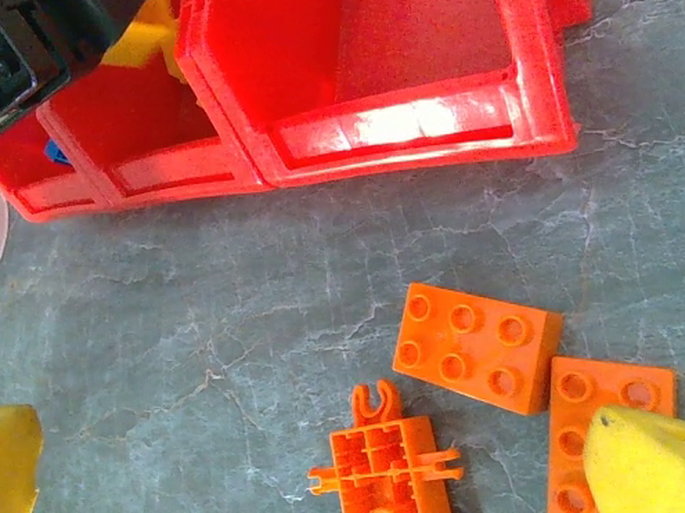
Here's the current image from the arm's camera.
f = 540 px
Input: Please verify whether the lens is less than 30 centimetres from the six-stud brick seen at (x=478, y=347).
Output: Yes.
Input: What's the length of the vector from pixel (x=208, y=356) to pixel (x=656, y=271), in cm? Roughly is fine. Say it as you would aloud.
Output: Twenty-one centimetres.
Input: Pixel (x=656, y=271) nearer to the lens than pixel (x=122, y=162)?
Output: Yes.
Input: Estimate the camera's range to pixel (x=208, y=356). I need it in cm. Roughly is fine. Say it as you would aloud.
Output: Twenty-eight centimetres.
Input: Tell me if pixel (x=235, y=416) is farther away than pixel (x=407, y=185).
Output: Yes.
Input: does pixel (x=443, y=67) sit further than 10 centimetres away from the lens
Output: Yes.
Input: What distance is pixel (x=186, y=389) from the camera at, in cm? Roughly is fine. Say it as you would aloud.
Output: Twenty-nine centimetres.
